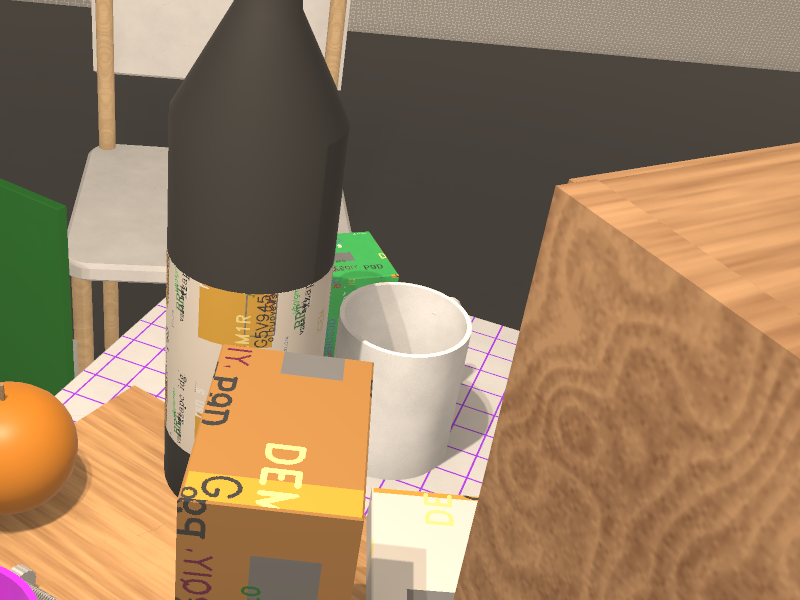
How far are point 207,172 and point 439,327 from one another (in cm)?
22.8

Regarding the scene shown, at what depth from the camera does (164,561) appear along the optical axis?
538 millimetres

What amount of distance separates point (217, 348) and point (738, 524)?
0.297 m

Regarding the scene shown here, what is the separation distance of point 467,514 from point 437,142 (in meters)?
2.636

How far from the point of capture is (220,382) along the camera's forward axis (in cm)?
39.8

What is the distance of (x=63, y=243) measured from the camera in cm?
122.6

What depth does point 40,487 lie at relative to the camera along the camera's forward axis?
20.70 inches

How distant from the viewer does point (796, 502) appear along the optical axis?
26.4 centimetres

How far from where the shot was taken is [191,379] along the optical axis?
52.5cm

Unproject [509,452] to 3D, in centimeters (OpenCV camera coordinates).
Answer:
(4.2, 5.8, 37.4)

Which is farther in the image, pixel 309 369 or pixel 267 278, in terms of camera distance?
pixel 267 278

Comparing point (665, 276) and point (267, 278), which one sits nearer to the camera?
point (665, 276)

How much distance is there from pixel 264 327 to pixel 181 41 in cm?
127.6

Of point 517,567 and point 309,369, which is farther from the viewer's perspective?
point 309,369

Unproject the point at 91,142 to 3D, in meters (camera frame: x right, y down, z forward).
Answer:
(-0.870, -0.444, 2.785)

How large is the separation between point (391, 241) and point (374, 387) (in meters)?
1.973

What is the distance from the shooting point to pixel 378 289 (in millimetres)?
629

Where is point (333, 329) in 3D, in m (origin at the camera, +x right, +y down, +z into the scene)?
(-0.047, 0.021, 0.692)

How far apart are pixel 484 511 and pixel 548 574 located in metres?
0.040

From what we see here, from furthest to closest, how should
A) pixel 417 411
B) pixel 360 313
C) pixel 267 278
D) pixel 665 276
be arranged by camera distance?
pixel 360 313
pixel 417 411
pixel 267 278
pixel 665 276

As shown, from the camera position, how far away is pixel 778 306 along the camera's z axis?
0.276m

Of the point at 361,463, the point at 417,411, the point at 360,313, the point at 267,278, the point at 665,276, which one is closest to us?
the point at 665,276

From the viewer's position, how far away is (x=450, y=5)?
3.940 m
